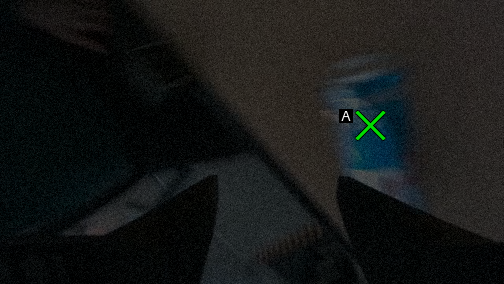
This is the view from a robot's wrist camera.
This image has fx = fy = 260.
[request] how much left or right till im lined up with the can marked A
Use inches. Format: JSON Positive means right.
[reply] {"right_in": 2.9}
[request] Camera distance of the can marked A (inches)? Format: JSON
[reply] {"value_in": 7.4}
